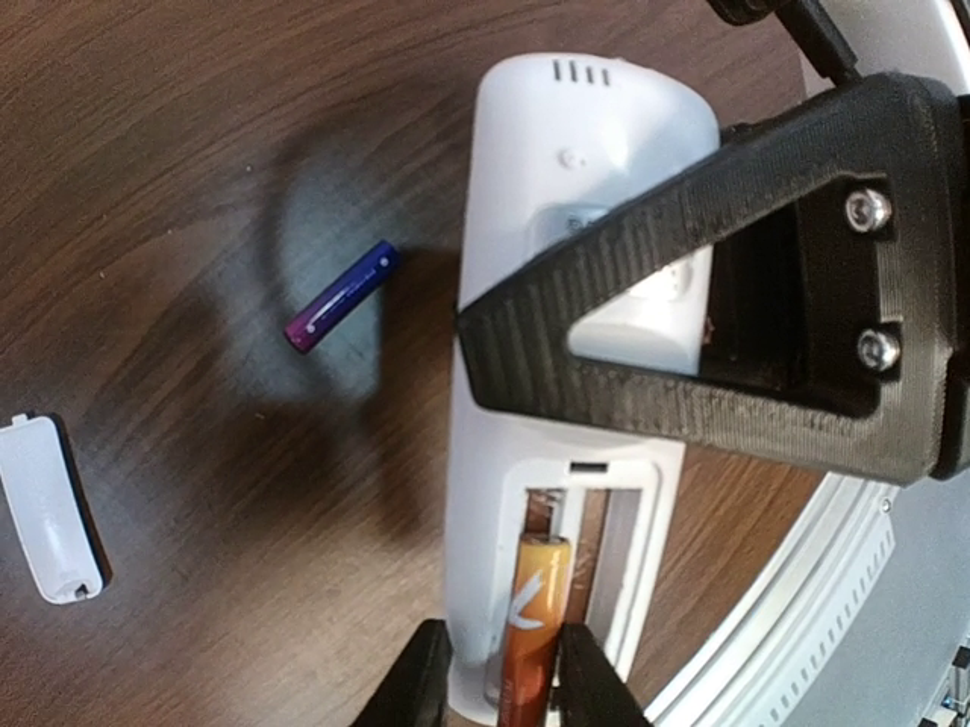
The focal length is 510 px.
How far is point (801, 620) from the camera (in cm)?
25.0
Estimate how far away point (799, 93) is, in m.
0.259
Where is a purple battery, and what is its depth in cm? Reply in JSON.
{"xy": [366, 276], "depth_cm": 15.2}
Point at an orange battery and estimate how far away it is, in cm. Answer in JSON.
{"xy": [540, 591], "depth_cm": 8.5}
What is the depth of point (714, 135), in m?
0.074
